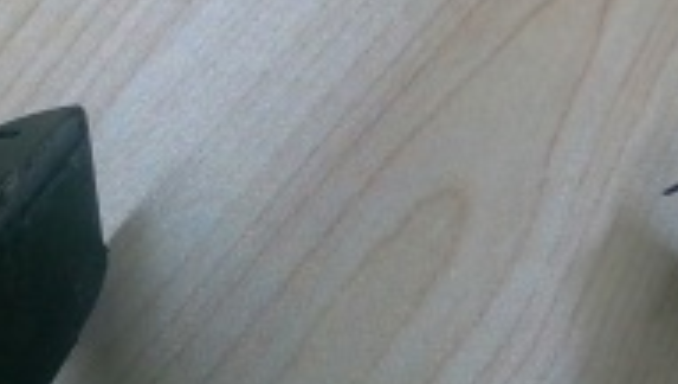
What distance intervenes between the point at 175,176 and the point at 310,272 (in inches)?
0.92

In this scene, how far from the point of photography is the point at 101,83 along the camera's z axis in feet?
0.371

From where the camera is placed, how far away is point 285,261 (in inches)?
4.04

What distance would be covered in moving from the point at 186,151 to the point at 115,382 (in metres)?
0.032

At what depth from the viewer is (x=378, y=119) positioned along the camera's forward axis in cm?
11.1

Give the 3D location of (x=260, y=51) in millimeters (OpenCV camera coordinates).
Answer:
(-12, -21, 115)

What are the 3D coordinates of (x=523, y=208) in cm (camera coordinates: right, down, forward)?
(2.5, 0.2, 10.6)

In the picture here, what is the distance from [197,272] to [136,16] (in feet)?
0.139

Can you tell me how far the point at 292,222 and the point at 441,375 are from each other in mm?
28

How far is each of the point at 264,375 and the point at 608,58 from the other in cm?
6.8

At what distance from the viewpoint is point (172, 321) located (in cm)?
9.9

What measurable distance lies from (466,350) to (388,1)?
0.054 metres

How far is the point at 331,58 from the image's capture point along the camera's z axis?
0.115 metres

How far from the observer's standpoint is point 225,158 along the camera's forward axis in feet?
0.355

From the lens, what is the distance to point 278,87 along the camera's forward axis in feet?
0.370

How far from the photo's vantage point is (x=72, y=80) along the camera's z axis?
0.113 m

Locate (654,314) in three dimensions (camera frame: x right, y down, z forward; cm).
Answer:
(4.1, 1.6, 10.0)

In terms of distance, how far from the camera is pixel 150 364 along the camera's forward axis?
0.098m
